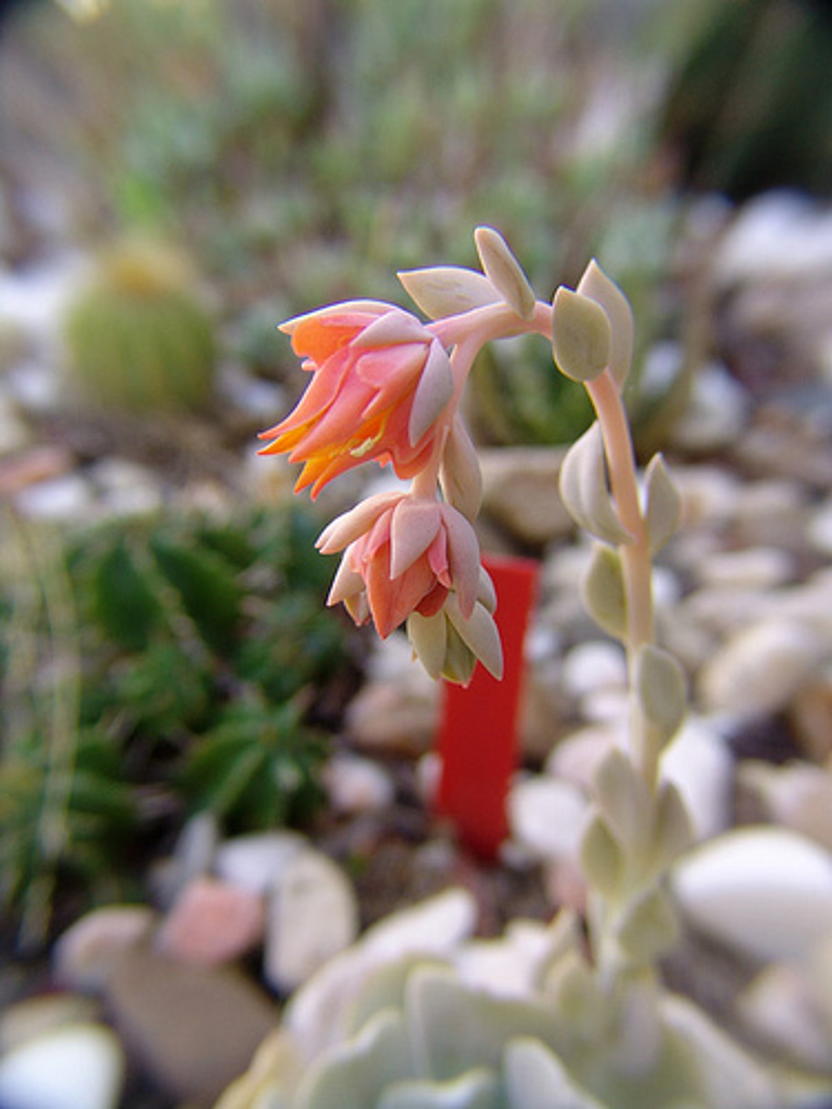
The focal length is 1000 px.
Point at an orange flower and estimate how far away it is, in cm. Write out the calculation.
Pixel: (364, 393)
Edges: (300, 489), (409, 313)
Apparent size = √((409 − 300)² + (489 − 313)²) = 207 px
Actual size ≈ 2.2 cm
Depth = focal length × actual size ÷ apparent size = 1000 × 2.2 ÷ 207 = 10.6 cm
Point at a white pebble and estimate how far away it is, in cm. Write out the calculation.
Pixel: (307, 919)
Edges: (282, 990), (329, 859)
Apparent size = √((329 − 282)² + (990 − 859)²) = 139 px
Actual size ≈ 2.8 cm
Depth = focal length × actual size ÷ apparent size = 1000 × 2.8 ÷ 139 = 20.1 cm
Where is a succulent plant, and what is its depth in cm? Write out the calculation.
Pixel: (140, 333)
Edges: (123, 242), (156, 411)
Apparent size = √((156 − 123)² + (411 − 242)²) = 172 px
Actual size ≈ 7.7 cm
Depth = focal length × actual size ÷ apparent size = 1000 × 7.7 ÷ 172 = 44.8 cm
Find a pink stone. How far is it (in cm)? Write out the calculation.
Pixel: (211, 923)
Edges: (156, 941), (262, 908)
Apparent size = √((262 − 156)² + (941 − 908)²) = 111 px
Actual size ≈ 2.3 cm
Depth = focal length × actual size ÷ apparent size = 1000 × 2.3 ÷ 111 = 20.7 cm
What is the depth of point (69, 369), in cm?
46.8
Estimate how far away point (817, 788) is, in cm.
21.3
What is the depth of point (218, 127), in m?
0.635
